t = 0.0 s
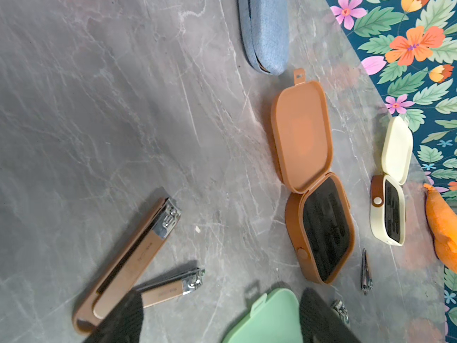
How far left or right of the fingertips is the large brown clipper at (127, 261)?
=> Left: 6.3 centimeters
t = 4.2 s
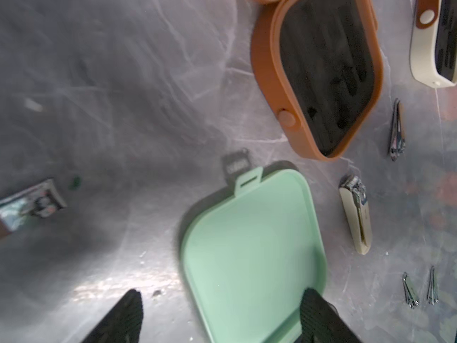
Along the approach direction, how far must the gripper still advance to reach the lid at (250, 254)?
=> Approximately 5.8 centimeters
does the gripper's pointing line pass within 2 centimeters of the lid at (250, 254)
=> No
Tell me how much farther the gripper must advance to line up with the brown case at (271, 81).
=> Approximately 8.5 centimeters
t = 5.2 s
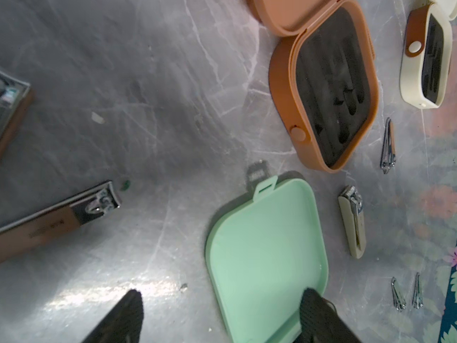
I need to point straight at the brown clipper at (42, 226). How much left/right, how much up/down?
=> Left: 7.5 centimeters / up: 2.5 centimeters
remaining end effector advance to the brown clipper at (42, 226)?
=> Approximately 1.3 centimeters
